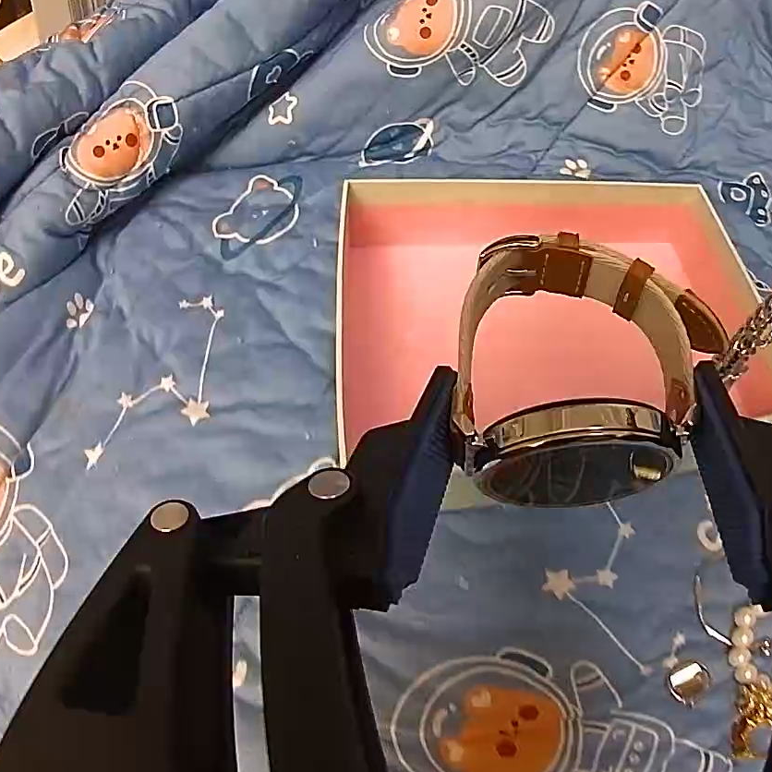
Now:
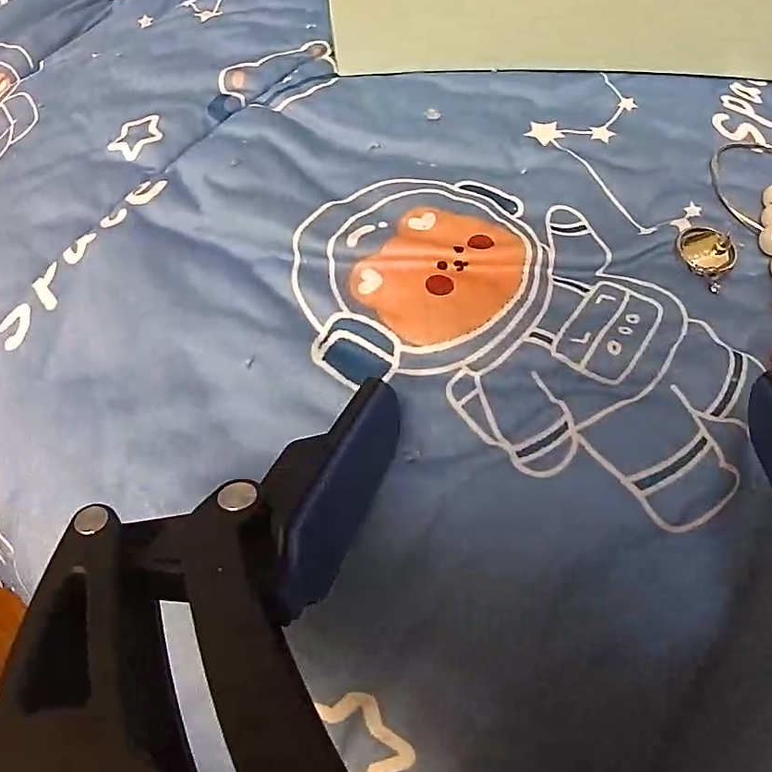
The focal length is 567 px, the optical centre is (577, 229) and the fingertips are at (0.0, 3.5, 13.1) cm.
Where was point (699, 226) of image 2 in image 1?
[684, 660]
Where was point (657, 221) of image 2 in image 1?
[653, 658]
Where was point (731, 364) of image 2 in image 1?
[703, 761]
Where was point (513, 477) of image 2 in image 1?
out of view
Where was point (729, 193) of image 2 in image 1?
[707, 613]
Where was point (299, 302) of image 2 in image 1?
[407, 769]
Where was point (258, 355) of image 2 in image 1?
out of view
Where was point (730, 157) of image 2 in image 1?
[710, 572]
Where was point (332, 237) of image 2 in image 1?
[420, 726]
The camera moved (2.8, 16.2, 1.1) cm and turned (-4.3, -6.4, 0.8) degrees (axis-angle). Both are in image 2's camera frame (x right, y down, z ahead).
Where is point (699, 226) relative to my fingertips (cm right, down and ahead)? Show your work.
Same point in image 1: (684, 660)
Lens distortion: too large to triangulate
Depth ≈ 17.7 cm
Right of the camera = (x - centre x) × depth / focal length = (699 - 577) × 17.7 / 567 = 3.8 cm
Down from the camera = (y - centre y) × depth / focal length = (226 - 229) × 17.7 / 567 = -0.1 cm
Offset = (right, down, depth) - fingertips = (3.8, -0.1, 17.7) - (0.0, 3.5, 13.1) = (3.8, -3.6, 4.6) cm
If I closed now, would that point be between the fingertips? no
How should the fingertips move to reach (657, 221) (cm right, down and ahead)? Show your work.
Same point in image 1: (653, 658)
Lens distortion: too large to triangulate
Depth ≈ 17.4 cm
Right of the camera = (x - centre x) × depth / focal length = (657 - 577) × 17.4 / 567 = 2.5 cm
Down from the camera = (y - centre y) × depth / focal length = (221 - 229) × 17.4 / 567 = -0.2 cm
Offset = (right, down, depth) - fingertips = (2.5, -0.2, 17.4) - (0.0, 3.5, 13.1) = (2.5, -3.7, 4.3) cm
If I closed now, would that point be between the fingertips? no
